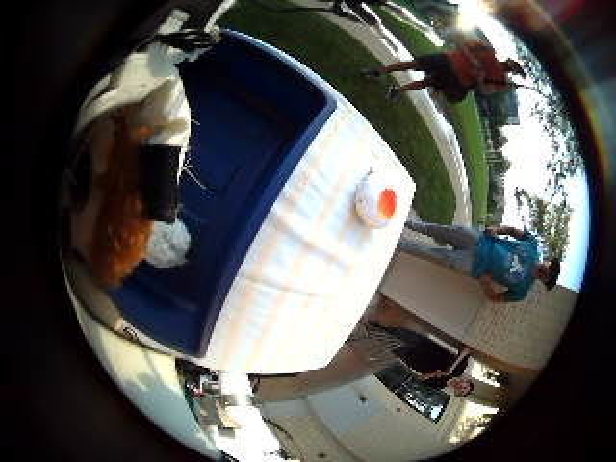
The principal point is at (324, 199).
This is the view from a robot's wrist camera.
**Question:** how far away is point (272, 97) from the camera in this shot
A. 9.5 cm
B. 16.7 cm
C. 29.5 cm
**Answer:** B

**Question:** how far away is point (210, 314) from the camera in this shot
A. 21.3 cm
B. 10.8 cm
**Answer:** B

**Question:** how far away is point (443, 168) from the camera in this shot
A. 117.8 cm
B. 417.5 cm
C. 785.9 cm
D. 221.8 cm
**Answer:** D

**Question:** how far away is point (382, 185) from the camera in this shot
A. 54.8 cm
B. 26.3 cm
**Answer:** B

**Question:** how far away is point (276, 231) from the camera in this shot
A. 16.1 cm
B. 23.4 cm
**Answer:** B

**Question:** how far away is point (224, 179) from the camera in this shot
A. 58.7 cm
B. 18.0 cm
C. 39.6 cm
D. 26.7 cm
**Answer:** B

